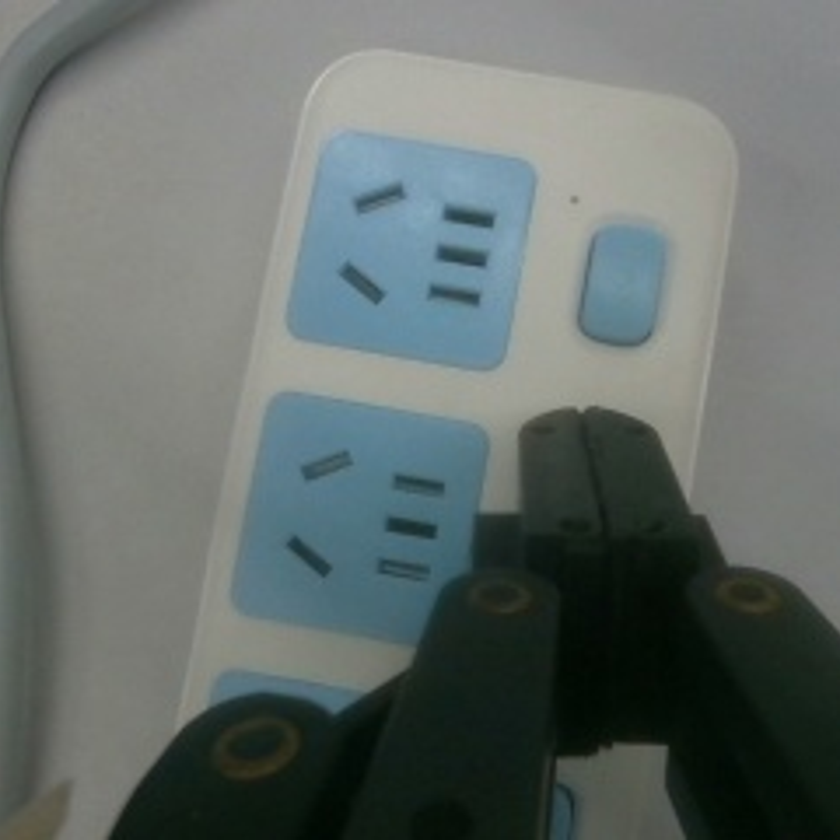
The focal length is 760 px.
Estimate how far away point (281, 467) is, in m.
0.114
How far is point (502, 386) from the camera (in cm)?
11.5
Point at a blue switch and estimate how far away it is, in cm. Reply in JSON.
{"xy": [617, 281], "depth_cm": 11.6}
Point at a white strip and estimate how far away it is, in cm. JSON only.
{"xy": [509, 229], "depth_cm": 11.7}
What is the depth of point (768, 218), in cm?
14.7
